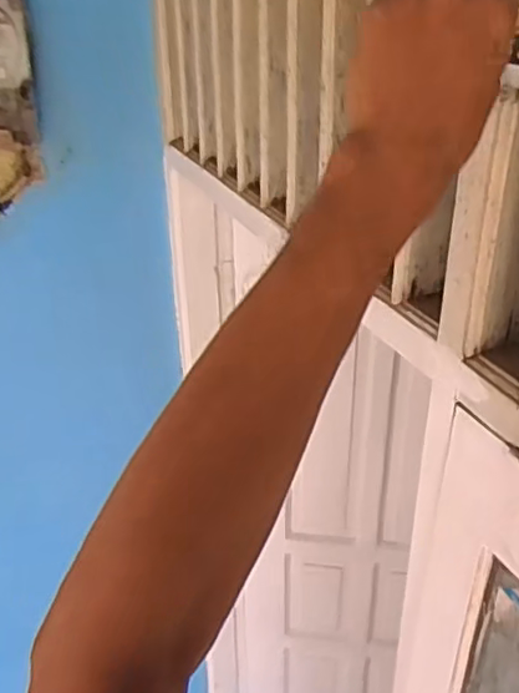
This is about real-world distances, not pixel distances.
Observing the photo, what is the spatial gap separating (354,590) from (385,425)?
0.521 metres

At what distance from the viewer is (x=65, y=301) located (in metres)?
1.438

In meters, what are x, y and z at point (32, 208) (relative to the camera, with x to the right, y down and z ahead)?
(-0.363, -0.225, 1.261)

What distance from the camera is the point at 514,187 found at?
488 millimetres

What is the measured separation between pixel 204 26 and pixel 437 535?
76.5 centimetres

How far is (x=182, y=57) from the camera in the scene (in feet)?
3.641

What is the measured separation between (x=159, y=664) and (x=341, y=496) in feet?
4.426

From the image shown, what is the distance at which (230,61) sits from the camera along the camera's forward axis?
3.125 ft

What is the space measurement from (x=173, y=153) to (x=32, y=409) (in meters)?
0.591

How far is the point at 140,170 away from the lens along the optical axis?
52.12 inches

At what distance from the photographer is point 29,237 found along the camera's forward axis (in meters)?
1.338

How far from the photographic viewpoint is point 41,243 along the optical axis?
1.359 meters

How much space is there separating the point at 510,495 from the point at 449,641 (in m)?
0.210

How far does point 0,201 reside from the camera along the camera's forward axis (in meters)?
1.208

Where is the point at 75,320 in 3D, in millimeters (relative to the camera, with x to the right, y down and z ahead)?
(-347, -45, 1460)

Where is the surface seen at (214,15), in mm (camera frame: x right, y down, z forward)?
(-50, -436, 971)

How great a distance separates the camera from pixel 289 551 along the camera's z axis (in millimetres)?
1684
